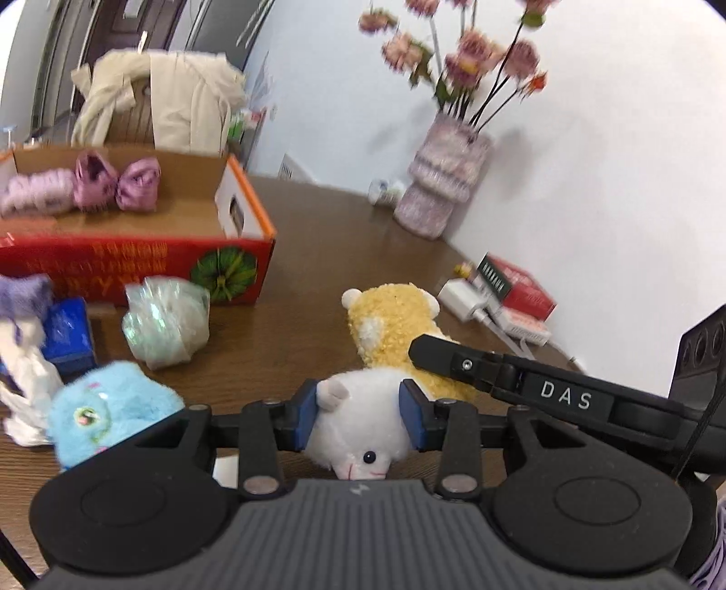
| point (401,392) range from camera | 125 mm. |
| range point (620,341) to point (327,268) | 450 mm. |
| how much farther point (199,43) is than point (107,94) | 1221 mm. |
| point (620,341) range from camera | 407 mm. |
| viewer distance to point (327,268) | 393 mm. |
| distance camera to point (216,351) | 233 mm. |
